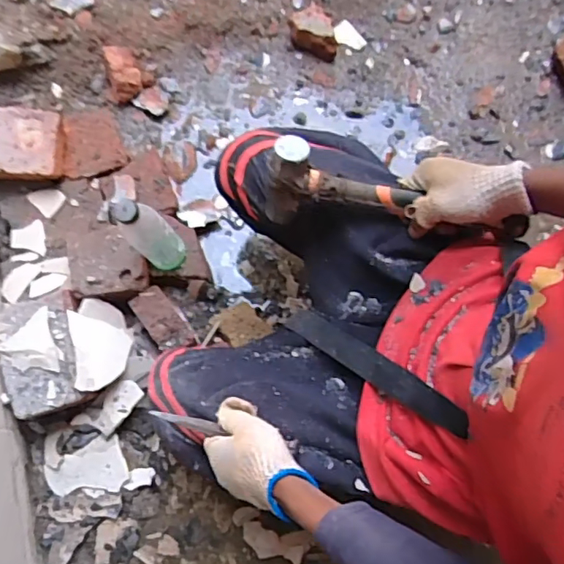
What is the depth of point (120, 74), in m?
0.90
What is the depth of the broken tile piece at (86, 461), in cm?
78.4
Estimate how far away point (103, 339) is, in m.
0.76
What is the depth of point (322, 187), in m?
0.56
